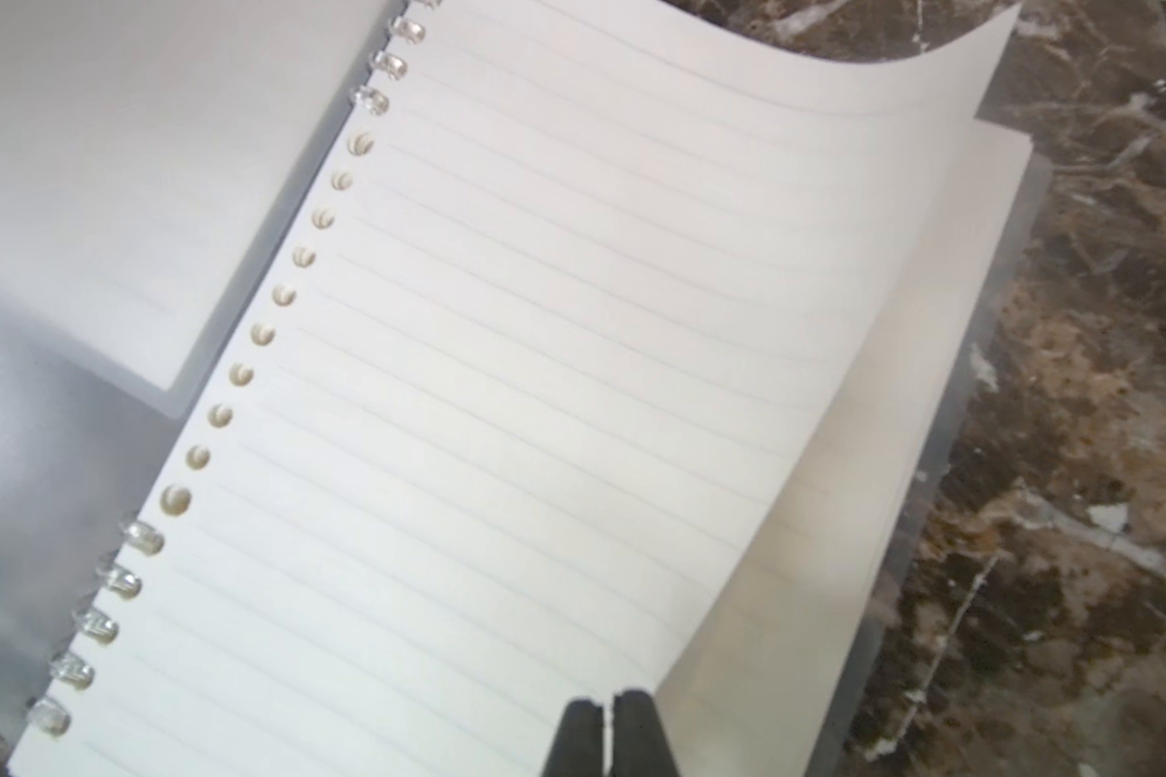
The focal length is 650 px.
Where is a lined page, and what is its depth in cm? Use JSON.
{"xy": [605, 244], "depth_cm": 15.1}
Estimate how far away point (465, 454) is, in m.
0.144
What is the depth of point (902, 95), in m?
0.153
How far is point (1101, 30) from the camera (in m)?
0.151
